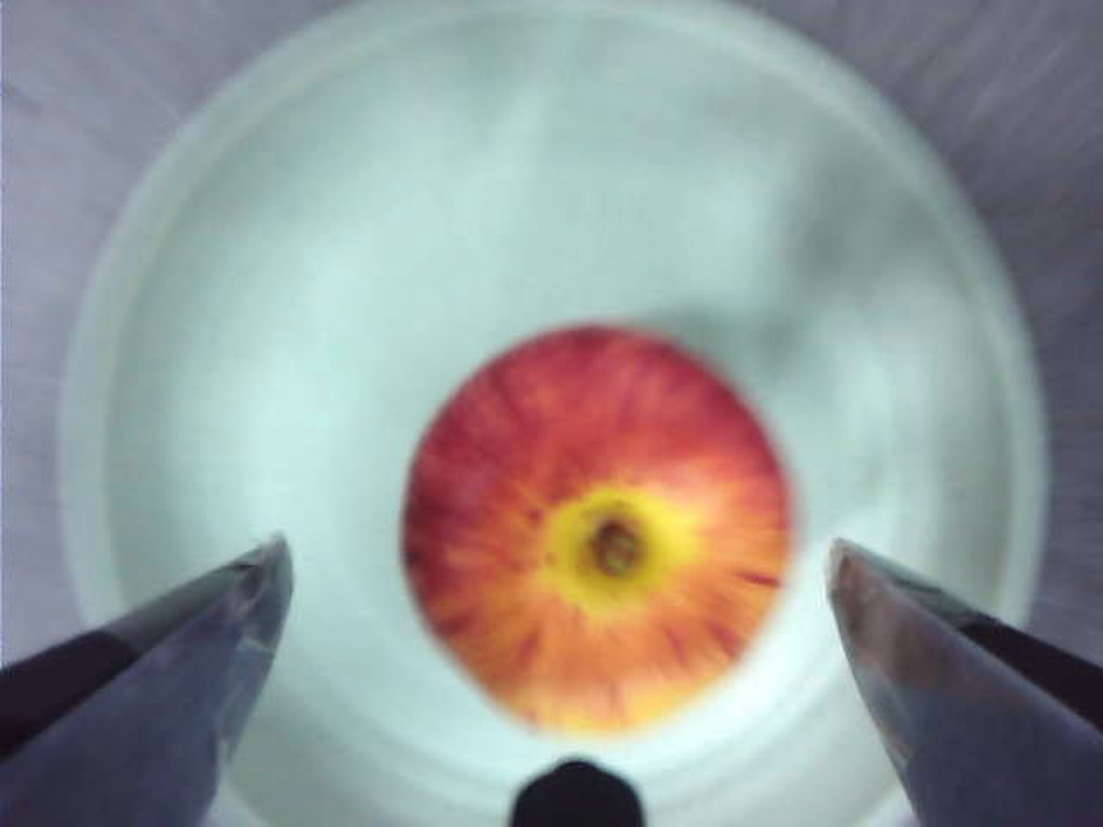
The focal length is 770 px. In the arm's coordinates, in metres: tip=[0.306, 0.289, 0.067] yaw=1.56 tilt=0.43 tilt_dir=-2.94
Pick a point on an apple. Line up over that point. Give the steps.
Apple: at (597, 526)
Going straight down, the gripper lands at: (564, 561)
Error right in the image ≈ 0.006 m
Error up in the image ≈ 0.007 m
Image right, in the arm's axes = (cos(yaw), sin(yaw)) = (cos(1.56), sin(1.56)) = (0.011, 1.000)
Image up, in the arm's axes = (-sin(yaw), cos(yaw)) = (-1.000, 0.011)
Move = error right · image right + error up · image up = 0.006 · (0.011, 1.000) + 0.007 · (-1.000, 0.011) = (-0.007, 0.006) m
Goal = tip + move = (0.306, 0.289) + (-0.007, 0.006) = (0.299, 0.295) m
Distance to move = √((-0.007)² + 0.006²) = 0.009 m
Lined up before the move (within 0.02 m)? 0.009 < 0.02, so yes
